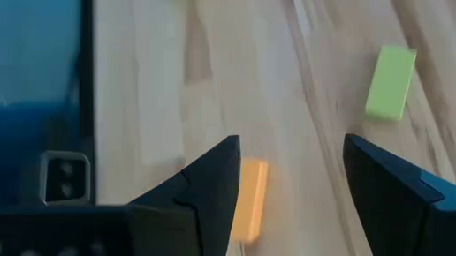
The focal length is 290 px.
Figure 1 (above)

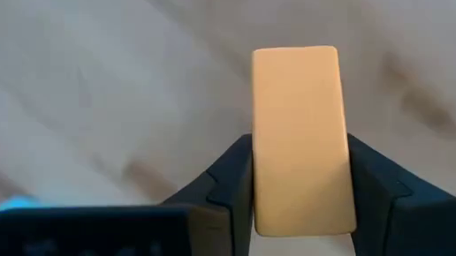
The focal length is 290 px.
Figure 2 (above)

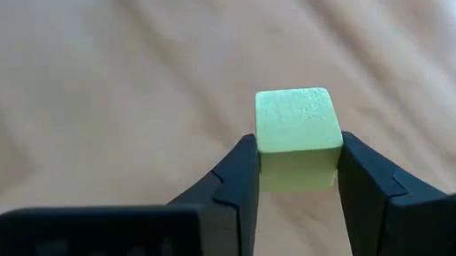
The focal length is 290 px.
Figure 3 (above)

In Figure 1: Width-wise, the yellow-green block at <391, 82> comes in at 3.0 centimeters.
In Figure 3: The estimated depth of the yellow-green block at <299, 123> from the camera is 10.3 centimeters.
